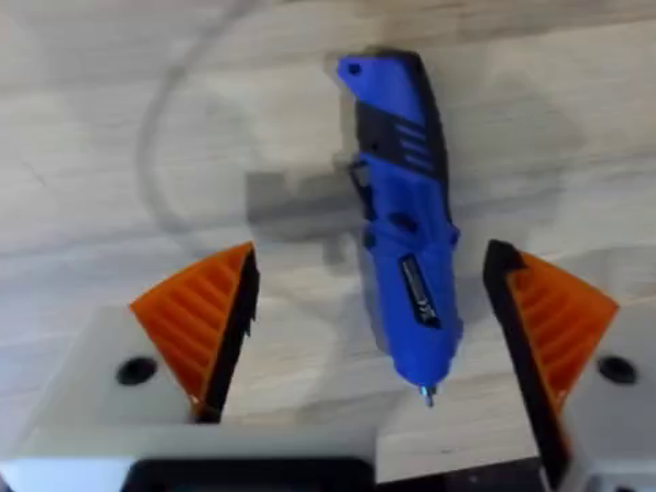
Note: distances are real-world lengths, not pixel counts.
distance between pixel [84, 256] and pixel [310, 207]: 0.138 m
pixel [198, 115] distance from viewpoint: 0.282 m
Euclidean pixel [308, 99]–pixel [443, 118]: 0.079 m
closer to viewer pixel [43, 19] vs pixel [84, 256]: Pixel [43, 19]
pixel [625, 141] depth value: 0.297 m
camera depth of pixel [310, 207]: 0.304 m
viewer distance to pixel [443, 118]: 0.288 m
